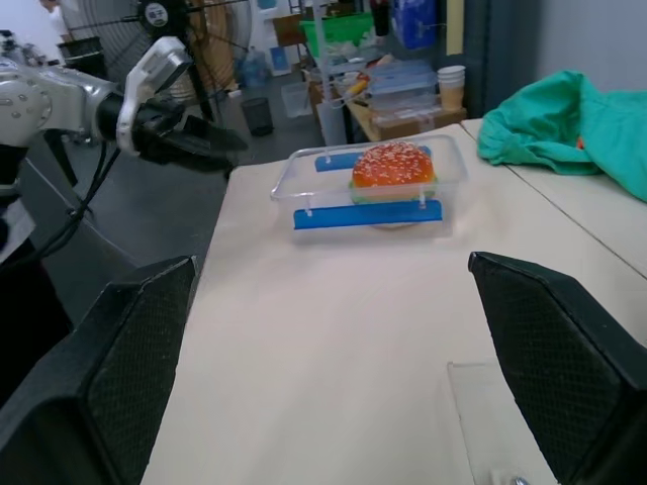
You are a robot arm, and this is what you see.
Seen from the camera, point (531,169) lies further off than point (450,428) by about 25.2 cm.
Measured in 3D, the distance from point (450,428) to point (502,469) is 3.4 cm.
From the lens, point (489,319) is about 9.1 cm away.
Measured from the camera, the farther of point (502,469) and point (130,361) is point (502,469).
